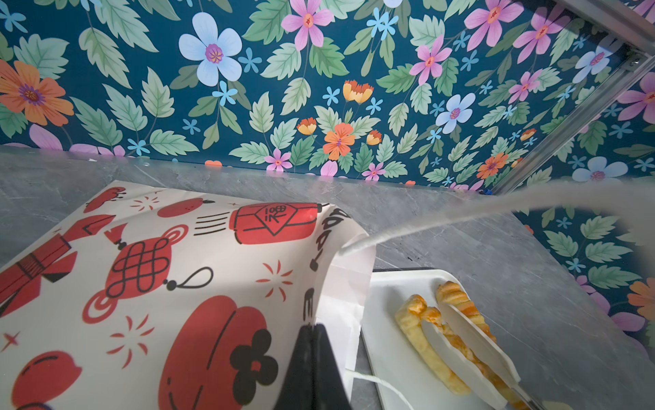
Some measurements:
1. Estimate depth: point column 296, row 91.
About 41 cm.
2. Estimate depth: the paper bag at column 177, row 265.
About 18 cm.
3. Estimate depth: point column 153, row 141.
About 41 cm.
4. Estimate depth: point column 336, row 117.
About 46 cm.
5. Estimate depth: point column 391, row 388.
About 28 cm.
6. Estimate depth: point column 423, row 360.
About 31 cm.
